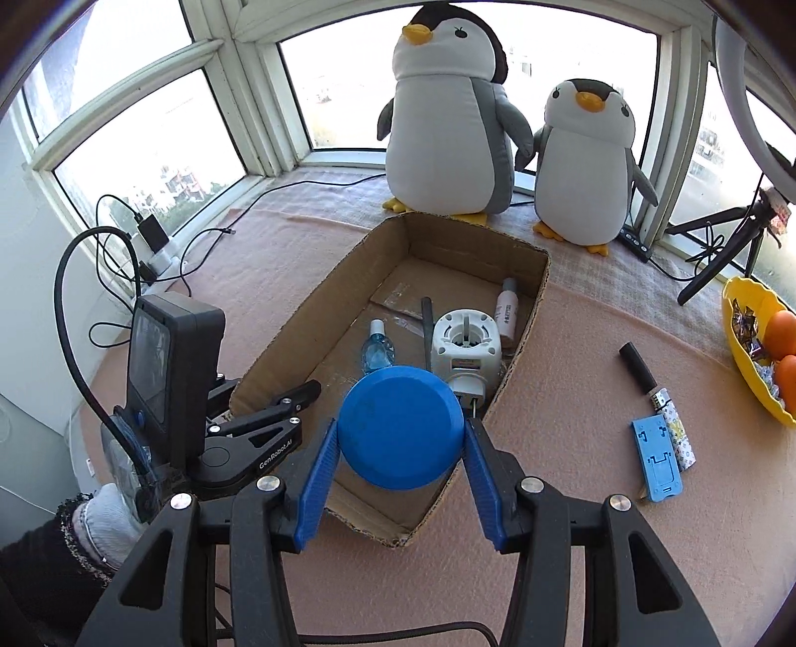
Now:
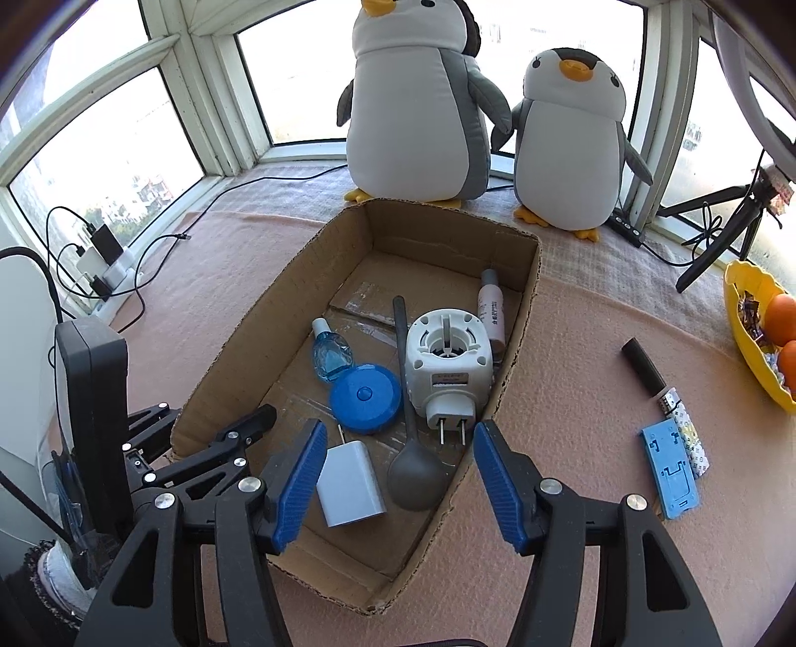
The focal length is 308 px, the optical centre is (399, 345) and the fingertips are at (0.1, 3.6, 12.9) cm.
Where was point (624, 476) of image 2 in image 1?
[615, 460]
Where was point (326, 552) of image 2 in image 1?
[357, 505]
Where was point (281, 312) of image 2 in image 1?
[331, 304]
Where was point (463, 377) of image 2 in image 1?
[476, 363]
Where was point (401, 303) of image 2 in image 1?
[428, 302]
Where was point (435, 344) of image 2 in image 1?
[456, 337]
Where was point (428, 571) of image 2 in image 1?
[441, 527]
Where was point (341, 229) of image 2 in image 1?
[383, 237]
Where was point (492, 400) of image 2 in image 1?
[500, 386]
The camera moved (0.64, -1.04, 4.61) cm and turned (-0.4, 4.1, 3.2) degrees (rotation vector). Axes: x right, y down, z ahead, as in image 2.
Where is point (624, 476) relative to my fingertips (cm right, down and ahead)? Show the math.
In image 1: (615, 460)
Lens distortion: too large to triangulate
Estimated depth ≈ 16.5 cm
Right of the camera ≈ 16.4 cm
Down from the camera ≈ 9.5 cm
From the fingertips = (right, down, depth) - fingertips = (16.4, 9.5, 16.5) - (0.1, 3.6, 12.9) = (16.3, 5.9, 3.6) cm
Would the fingertips close on that exact spot? no
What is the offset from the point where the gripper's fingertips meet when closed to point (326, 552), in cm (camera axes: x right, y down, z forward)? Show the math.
In image 1: (357, 505)
Lens distortion: too large to triangulate
Estimated depth ≈ 15.5 cm
Right of the camera ≈ -4.5 cm
Down from the camera ≈ 12.8 cm
From the fingertips = (right, down, depth) - fingertips = (-4.5, 12.8, 15.5) - (0.1, 3.6, 12.9) = (-4.6, 9.2, 2.6) cm
Would the fingertips close on that exact spot? no
